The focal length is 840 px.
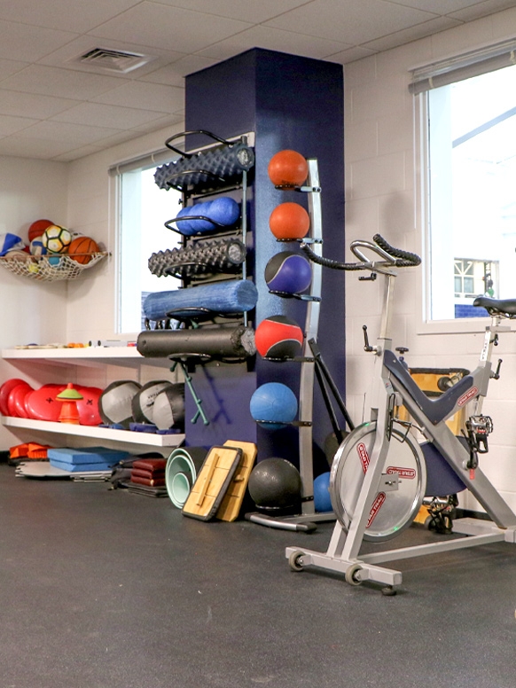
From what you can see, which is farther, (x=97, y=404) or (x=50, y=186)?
(x=50, y=186)

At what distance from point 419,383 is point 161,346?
1.66m

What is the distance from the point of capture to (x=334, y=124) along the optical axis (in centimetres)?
555

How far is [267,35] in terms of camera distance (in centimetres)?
505

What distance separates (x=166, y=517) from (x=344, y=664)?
8.54ft

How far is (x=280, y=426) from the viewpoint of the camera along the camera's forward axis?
4.82 metres

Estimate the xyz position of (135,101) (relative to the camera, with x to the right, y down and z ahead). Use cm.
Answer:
(-93, -184, 642)

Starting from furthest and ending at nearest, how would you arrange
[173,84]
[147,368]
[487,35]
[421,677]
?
1. [147,368]
2. [173,84]
3. [487,35]
4. [421,677]

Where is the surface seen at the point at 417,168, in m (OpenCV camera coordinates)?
(0.97, -1.07, 5.14)

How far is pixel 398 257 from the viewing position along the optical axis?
12.7 ft

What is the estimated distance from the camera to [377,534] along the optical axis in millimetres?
3703

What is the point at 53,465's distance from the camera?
7.10 m

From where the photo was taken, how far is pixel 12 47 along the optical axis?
5.24 meters

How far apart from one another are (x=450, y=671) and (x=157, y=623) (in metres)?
1.05

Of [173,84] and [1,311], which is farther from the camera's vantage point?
[1,311]

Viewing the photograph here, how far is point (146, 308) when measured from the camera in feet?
18.1

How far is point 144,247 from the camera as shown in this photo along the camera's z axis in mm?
7797

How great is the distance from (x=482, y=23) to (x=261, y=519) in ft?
10.1

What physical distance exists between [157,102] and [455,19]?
250cm

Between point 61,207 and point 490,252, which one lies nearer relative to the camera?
point 490,252

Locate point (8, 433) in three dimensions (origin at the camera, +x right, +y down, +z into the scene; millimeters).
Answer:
(-2396, 864, 8109)

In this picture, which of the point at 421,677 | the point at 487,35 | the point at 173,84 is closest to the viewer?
the point at 421,677

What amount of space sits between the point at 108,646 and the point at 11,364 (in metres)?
5.73
